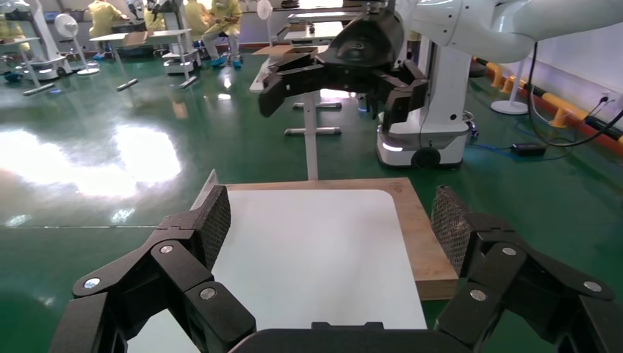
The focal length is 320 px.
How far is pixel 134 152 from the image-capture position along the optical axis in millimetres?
2449

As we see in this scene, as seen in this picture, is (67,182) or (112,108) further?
(112,108)

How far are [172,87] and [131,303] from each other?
13.653 feet

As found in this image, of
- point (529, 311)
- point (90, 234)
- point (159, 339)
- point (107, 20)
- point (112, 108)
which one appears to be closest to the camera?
point (529, 311)

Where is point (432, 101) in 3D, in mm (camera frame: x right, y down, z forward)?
(676, -446, 1796)

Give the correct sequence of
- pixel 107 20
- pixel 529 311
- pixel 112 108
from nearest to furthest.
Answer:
1. pixel 529 311
2. pixel 112 108
3. pixel 107 20

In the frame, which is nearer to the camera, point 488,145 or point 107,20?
point 488,145

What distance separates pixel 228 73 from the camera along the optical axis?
4225 mm

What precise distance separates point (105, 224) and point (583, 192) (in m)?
2.73

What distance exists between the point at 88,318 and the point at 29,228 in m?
2.25

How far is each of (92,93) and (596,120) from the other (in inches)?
188.81

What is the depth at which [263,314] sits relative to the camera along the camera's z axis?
58.1 cm

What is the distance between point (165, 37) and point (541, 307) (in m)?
4.85

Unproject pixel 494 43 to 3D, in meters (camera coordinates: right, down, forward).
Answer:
(0.292, -0.219, 0.509)

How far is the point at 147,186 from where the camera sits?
6.819ft

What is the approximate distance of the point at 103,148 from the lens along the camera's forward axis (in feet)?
8.24

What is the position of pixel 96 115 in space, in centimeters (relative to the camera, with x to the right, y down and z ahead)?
(-209.2, -63.3, 307.5)

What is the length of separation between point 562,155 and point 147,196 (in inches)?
109.60

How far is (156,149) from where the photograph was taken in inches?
98.14

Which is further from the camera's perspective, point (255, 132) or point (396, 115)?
point (255, 132)

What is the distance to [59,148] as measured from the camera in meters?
2.51

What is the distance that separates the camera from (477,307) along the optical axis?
0.08 metres

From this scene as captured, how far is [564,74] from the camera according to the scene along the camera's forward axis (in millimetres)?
2633
